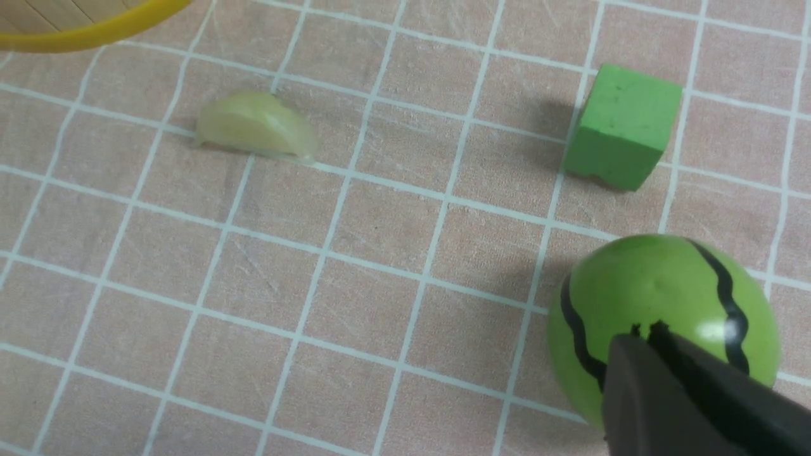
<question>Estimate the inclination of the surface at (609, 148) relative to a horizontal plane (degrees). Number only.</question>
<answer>82</answer>
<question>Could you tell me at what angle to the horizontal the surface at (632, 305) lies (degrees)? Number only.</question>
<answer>27</answer>
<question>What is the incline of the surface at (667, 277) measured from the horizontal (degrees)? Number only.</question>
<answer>25</answer>
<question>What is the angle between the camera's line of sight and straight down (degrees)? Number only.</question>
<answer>16</answer>
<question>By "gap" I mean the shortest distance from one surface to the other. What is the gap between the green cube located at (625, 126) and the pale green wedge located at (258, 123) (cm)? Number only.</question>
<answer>11.5</answer>
